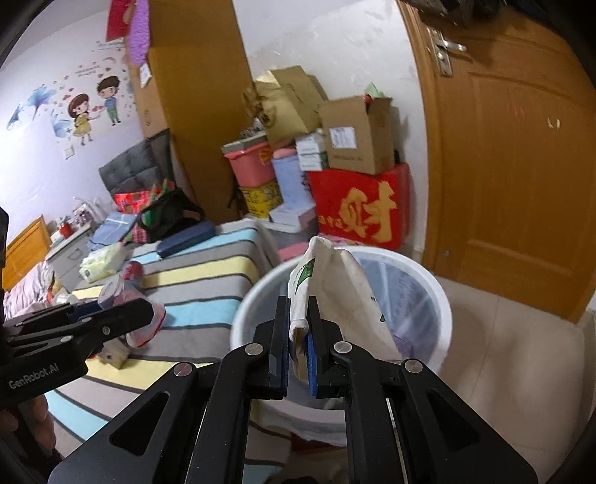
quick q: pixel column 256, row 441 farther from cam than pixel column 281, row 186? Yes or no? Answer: no
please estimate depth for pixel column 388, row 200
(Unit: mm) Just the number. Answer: 741
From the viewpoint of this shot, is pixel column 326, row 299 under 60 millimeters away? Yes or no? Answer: no
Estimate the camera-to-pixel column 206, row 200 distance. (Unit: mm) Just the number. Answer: 1113
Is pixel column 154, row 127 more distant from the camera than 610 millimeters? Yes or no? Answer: yes
